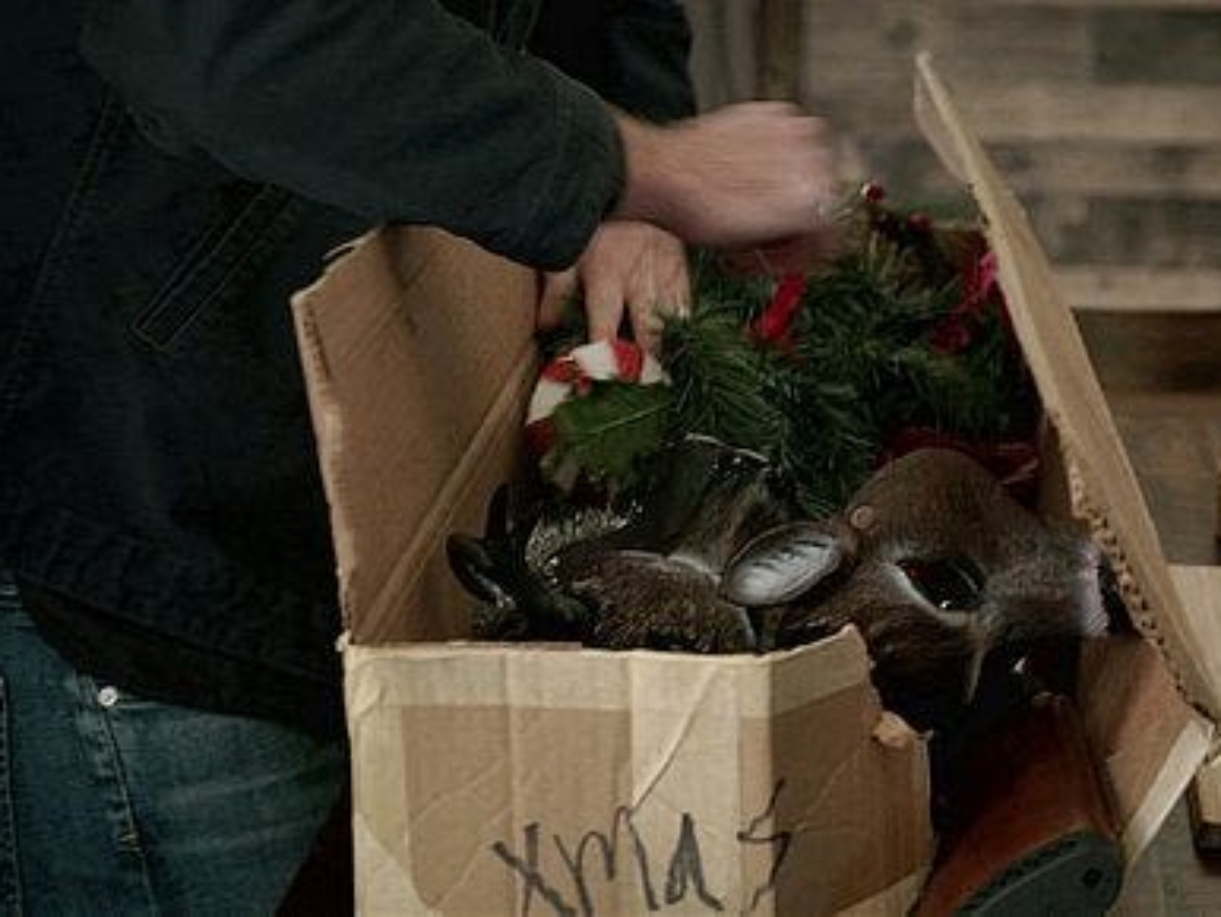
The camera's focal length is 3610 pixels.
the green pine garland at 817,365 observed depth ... 205 centimeters
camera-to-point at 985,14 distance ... 489 centimeters
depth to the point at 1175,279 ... 504 centimeters
